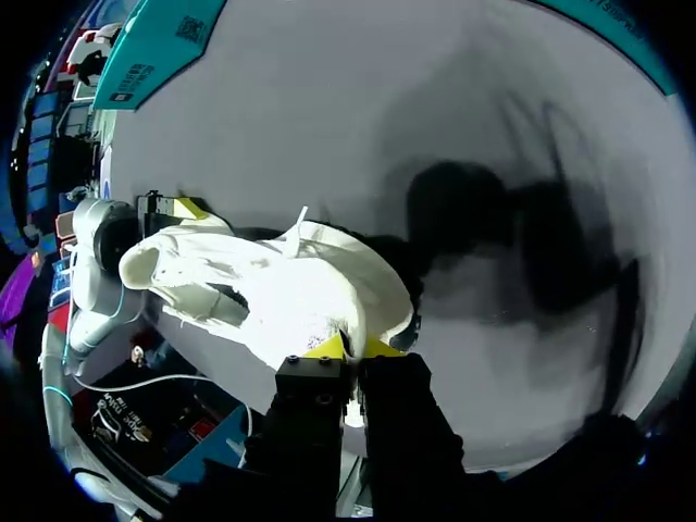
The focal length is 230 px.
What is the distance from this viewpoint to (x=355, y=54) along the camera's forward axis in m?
0.139

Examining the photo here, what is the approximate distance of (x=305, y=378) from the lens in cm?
7.0

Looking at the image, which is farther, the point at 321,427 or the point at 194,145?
the point at 194,145

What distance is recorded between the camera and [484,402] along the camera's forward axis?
0.170 m

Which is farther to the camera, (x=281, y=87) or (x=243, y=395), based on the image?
(x=243, y=395)

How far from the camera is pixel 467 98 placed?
123 millimetres

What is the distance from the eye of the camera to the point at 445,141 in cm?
13.8

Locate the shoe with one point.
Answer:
(284, 287)

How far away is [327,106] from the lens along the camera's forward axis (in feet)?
0.523

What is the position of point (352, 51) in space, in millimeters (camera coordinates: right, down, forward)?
(0, -165, 139)

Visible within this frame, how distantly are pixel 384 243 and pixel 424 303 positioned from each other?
58 millimetres

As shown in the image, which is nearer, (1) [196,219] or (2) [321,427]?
(2) [321,427]

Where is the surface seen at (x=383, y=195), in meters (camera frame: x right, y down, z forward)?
(0.022, -0.040, 0.163)

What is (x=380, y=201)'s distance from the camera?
16.5 cm

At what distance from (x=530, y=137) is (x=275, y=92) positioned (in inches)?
8.55

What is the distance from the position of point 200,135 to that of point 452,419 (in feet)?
1.482

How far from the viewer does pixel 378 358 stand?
85mm

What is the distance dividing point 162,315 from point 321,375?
0.584 meters
